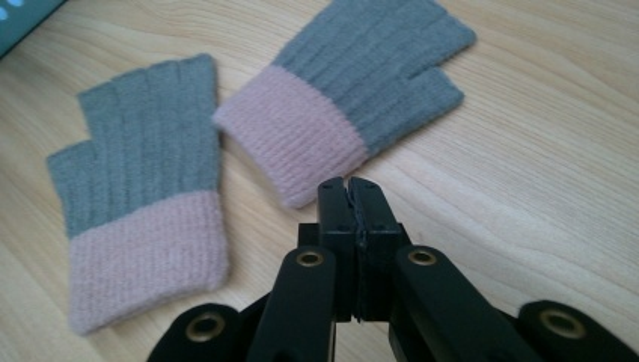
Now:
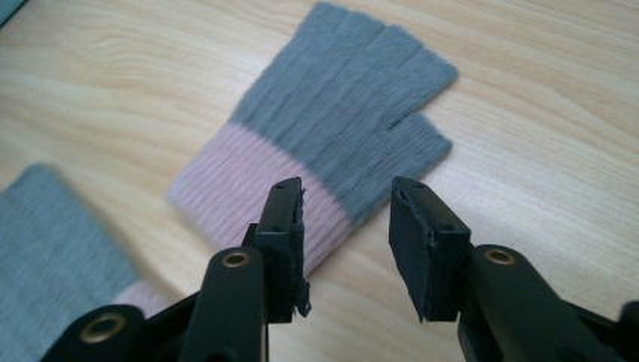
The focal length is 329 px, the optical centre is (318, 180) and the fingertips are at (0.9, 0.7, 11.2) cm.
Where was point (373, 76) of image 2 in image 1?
[399, 34]
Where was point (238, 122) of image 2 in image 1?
[279, 65]
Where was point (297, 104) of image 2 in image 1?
[331, 53]
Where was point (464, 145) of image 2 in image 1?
[476, 99]
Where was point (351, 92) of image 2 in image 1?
[379, 46]
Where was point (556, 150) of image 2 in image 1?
[560, 107]
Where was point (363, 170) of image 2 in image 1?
[383, 108]
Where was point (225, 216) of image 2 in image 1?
[261, 133]
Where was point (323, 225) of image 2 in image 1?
[343, 149]
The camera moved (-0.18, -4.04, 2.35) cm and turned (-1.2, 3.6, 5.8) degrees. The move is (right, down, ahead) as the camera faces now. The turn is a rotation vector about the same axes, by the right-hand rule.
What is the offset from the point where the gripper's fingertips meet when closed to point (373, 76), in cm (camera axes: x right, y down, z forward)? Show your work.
In image 1: (399, 34)
Lens distortion: small
Without the rotation = (399, 34) rotated by (1.2, -3.6, -5.8) degrees = (363, 21)
Parallax in y = 21 - 76 = -55 px
Pixels from centre = 21 - 180 = -159 px
Depth = (focal length × move down - pixels from centre × move ahead) / parallax = (329 × (-4.04) - (-159) × 2.35) / (-55) = (-1329.16 - (-373.65)) / (-55) = -955.51 / (-55) = 17.4 cm
Right of the camera = (x - centre x) × depth / focal length = (373 - 318) × 17.4 / 329 = 2.9 cm
Down from the camera = (y - centre y) × depth / focal length = (76 - 180) × 17.4 / 329 = -5.5 cm
From the fingertips = (right, down, depth) - fingertips = (2.9, -5.5, 17.4) - (0.9, 0.7, 11.2) = (2.0, -6.2, 6.2) cm
Would closing now pinch that exact spot? no
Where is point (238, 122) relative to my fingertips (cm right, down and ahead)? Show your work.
In image 1: (279, 65)
Lens distortion: small
Without the rotation = (279, 65) rotated by (1.2, -3.6, -5.8) degrees = (245, 62)
Parallax in y = 62 - 122 = -60 px
Pixels from centre = 62 - 180 = -118 px
Depth = (focal length × move down - pixels from centre × move ahead) / parallax = (329 × (-4.04) - (-118) × 2.35) / (-60) = (-1329.16 - (-277.3)) / (-60) = -1051.86 / (-60) = 17.5 cm
Right of the camera = (x - centre x) × depth / focal length = (238 - 318) × 17.5 / 329 = -4.3 cm
Down from the camera = (y - centre y) × depth / focal length = (122 - 180) × 17.5 / 329 = -3.1 cm
From the fingertips = (right, down, depth) - fingertips = (-4.3, -3.1, 17.5) - (0.9, 0.7, 11.2) = (-5.2, -3.8, 6.3) cm
Would closing now pinch that exact spot? no
